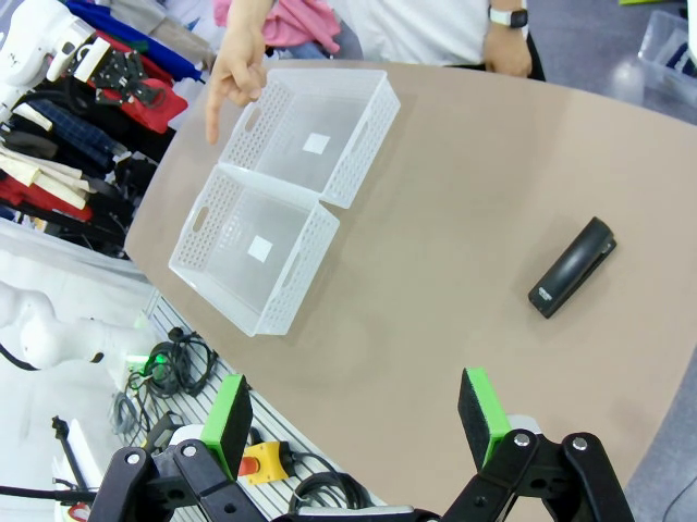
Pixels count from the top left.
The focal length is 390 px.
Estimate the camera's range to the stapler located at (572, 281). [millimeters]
358 mm
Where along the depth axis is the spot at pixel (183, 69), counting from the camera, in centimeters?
171.3 cm
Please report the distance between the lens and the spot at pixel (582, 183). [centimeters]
41.1 cm
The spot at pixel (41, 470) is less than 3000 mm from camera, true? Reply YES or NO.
YES
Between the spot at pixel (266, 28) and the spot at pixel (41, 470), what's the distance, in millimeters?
2642 mm
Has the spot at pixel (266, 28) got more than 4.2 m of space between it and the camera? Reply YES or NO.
NO
